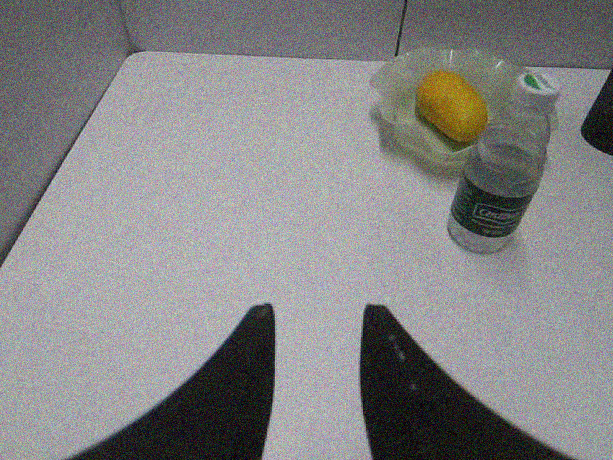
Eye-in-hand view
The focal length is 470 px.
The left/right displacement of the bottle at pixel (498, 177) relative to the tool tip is 152mm to the right.
